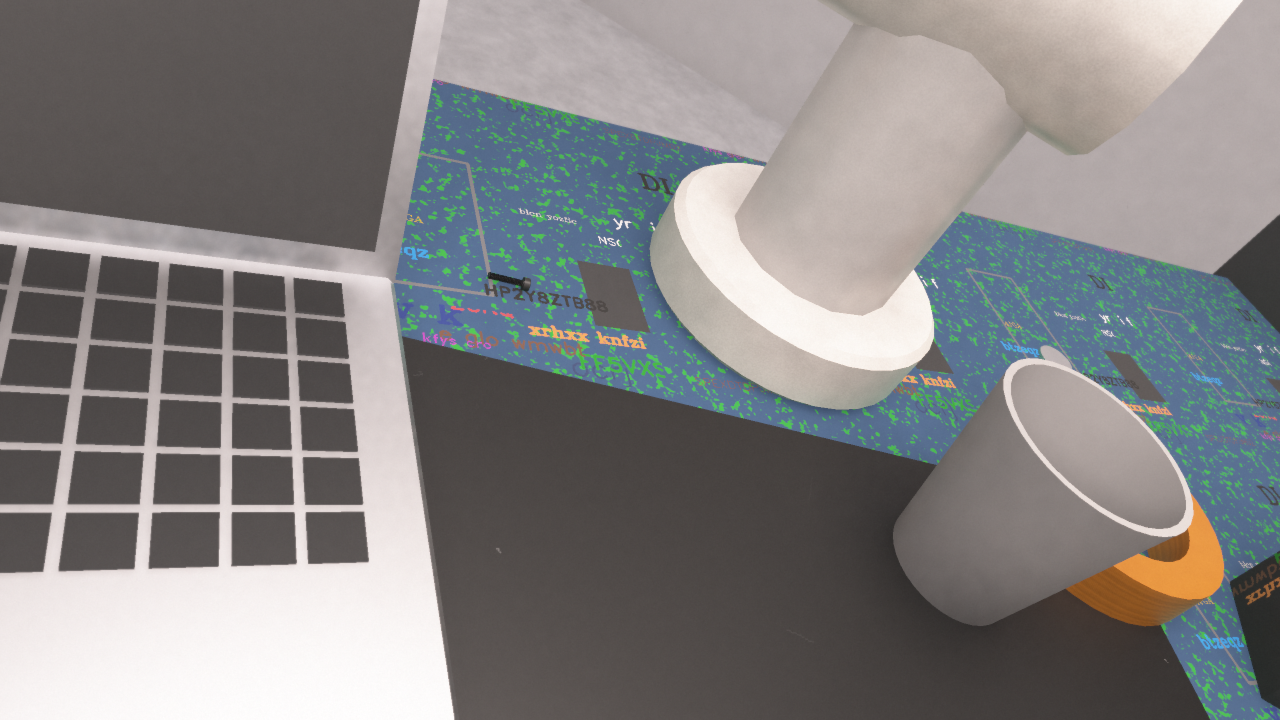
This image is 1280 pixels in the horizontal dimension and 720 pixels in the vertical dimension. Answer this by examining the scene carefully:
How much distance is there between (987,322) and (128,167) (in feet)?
1.47

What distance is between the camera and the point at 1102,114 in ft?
1.03

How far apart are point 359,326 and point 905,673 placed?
8.96 inches

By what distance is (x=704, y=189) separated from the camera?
1.411 feet

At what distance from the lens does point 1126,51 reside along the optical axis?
0.969ft

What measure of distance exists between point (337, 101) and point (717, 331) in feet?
0.59

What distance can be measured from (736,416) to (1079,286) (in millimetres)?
374

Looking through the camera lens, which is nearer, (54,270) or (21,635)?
(21,635)

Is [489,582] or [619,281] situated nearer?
[489,582]

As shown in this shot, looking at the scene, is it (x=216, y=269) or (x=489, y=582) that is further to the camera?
(x=216, y=269)

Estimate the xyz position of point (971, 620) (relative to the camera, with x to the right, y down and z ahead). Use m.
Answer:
(0.128, 0.101, 0.350)

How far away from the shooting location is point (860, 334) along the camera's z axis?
15.75 inches

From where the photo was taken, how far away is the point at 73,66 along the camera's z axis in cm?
26.5

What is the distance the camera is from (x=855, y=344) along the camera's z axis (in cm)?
39.3

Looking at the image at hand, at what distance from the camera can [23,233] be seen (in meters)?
0.28

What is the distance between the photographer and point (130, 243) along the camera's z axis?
11.48 inches

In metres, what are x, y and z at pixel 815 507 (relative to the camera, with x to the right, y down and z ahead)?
(0.070, 0.059, 0.362)
